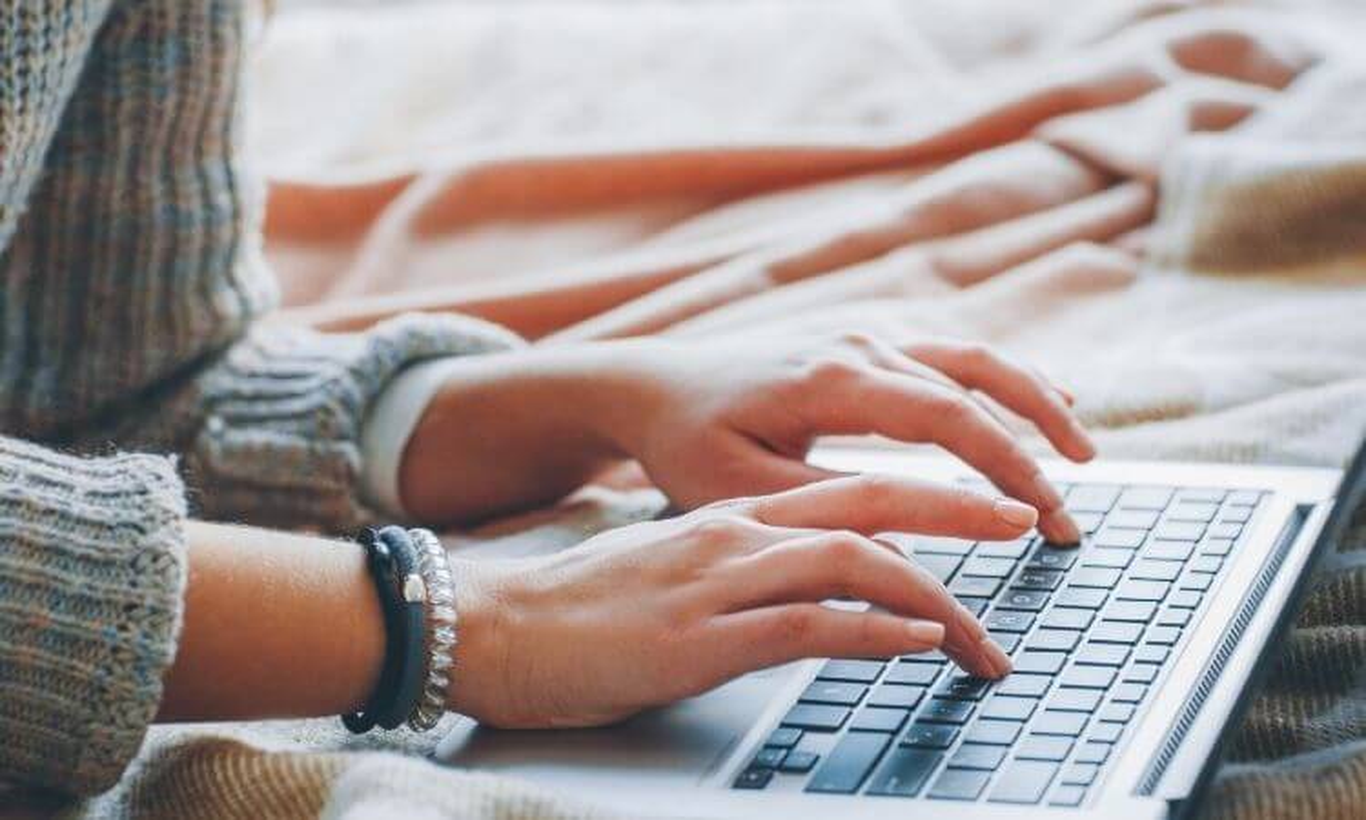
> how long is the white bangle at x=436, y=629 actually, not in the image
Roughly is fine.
7 centimeters
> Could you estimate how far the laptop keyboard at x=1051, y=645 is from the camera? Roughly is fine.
118 centimeters
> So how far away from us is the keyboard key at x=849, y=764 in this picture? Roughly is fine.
109 centimeters
